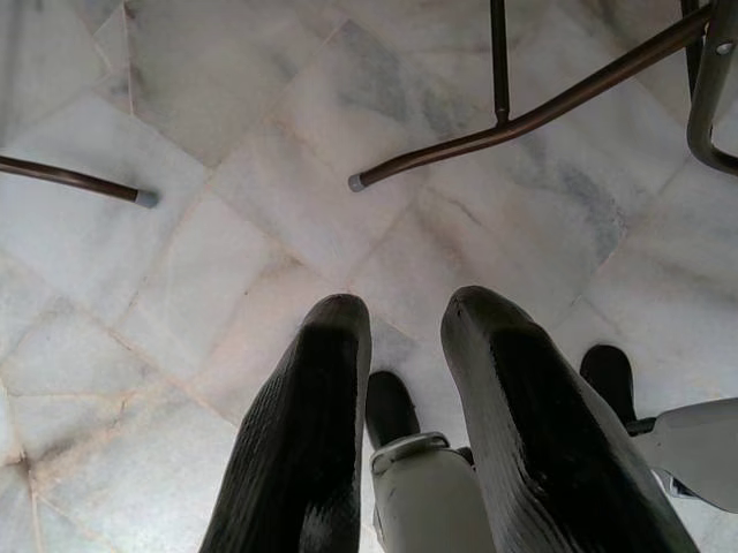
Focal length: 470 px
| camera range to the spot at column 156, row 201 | 28.6 inches |
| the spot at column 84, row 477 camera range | 26.3 inches |
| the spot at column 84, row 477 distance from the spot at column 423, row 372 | 20.0 inches |
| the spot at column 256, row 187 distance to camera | 28.7 inches |
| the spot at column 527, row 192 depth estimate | 28.2 inches |
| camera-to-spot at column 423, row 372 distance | 26.9 inches |
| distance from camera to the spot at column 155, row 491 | 26.1 inches |
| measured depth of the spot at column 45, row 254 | 28.4 inches |
